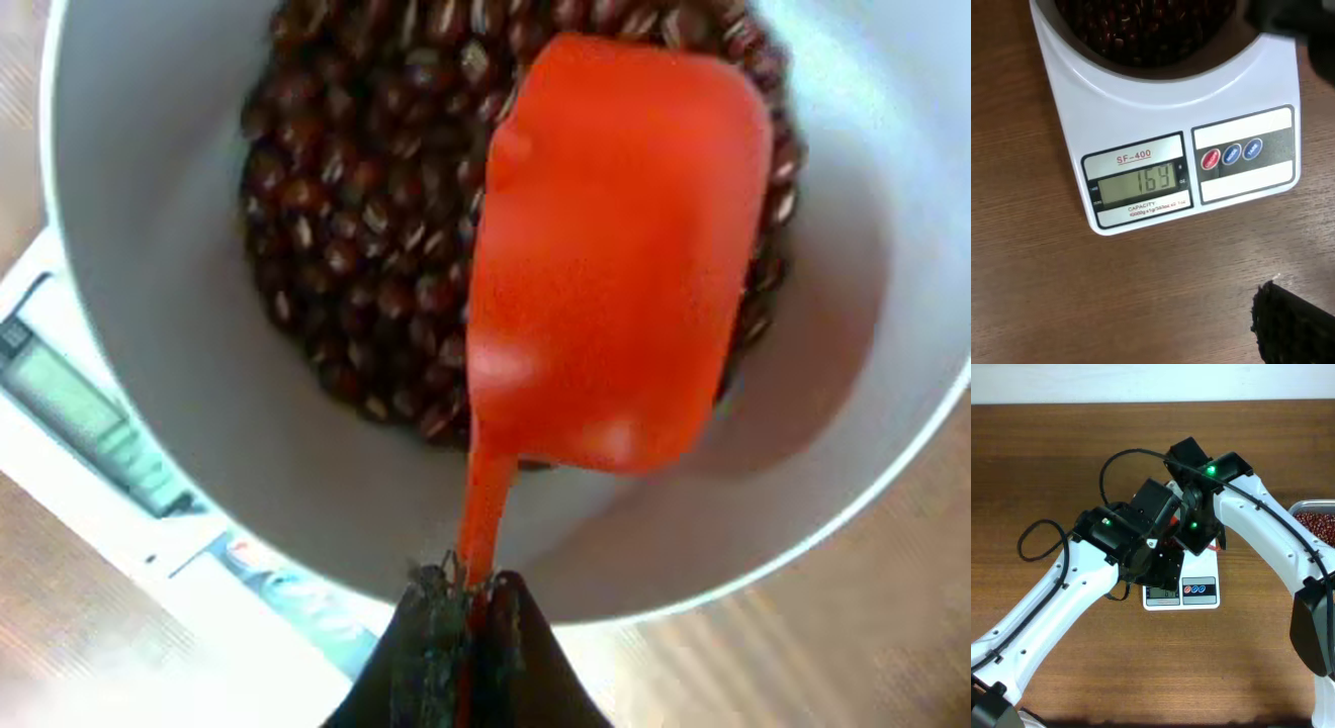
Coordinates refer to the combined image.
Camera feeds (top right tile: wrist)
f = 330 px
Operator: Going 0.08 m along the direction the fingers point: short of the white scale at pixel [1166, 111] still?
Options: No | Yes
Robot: Yes
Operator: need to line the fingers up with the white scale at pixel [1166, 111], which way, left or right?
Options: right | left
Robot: right
